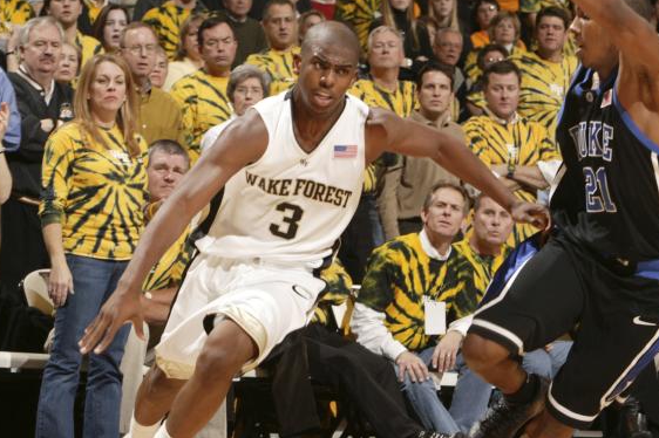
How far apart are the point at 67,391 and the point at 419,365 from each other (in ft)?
8.08

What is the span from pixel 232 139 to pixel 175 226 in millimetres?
536

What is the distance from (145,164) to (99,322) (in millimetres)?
6719

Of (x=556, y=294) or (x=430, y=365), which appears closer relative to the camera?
(x=556, y=294)

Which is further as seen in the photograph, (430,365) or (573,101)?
(430,365)

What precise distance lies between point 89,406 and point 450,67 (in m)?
6.27

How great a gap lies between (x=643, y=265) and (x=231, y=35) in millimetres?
9337

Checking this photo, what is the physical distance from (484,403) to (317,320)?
1.07 metres

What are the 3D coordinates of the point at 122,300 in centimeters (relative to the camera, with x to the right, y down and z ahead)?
(-65, 26, 953)

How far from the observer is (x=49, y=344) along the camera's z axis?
15786 millimetres

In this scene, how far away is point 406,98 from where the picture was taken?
66.1 ft

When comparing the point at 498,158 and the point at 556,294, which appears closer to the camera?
the point at 556,294

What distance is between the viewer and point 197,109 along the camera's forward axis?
18834 mm

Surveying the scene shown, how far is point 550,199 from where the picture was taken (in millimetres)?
10949

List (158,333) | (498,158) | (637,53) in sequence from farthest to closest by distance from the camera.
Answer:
1. (498,158)
2. (158,333)
3. (637,53)

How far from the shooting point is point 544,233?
35.2ft

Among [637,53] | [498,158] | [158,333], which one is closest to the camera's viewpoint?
[637,53]

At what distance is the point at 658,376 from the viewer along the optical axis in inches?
717

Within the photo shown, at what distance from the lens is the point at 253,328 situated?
32.9 feet

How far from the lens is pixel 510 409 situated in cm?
1106

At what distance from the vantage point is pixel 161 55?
18.6m

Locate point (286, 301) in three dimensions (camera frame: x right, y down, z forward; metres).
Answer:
(-0.15, 0.28, 10.40)

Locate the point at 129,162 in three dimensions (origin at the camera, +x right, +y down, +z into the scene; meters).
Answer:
(-1.05, -0.30, 15.91)
